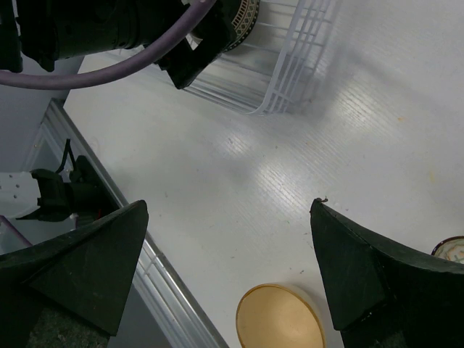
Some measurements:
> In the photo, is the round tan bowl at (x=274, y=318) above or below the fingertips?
below
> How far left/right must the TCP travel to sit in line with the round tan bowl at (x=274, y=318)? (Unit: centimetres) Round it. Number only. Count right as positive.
5
